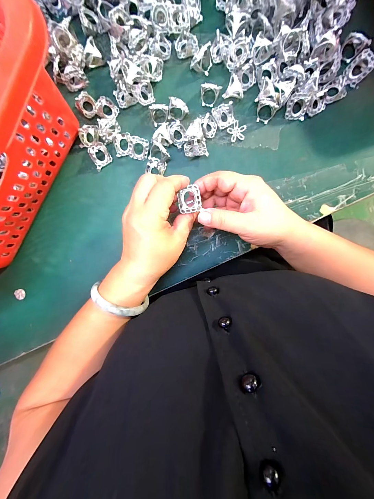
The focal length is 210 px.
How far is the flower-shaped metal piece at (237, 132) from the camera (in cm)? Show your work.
Edge pixels: (235, 120), (235, 141)
Actual size: about 3.0 cm
Apparent size = 141 - 120 = 21 px
Depth = focal length * actual size / apparent size = 210 * 3.0 / 21 = 30.0 cm
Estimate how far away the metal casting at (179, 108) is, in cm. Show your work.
Edge pixels: (178, 98), (178, 120)
Actual size: about 3.0 cm
Apparent size = 120 - 98 = 22 px
Depth = focal length * actual size / apparent size = 210 * 3.0 / 22 = 28.6 cm
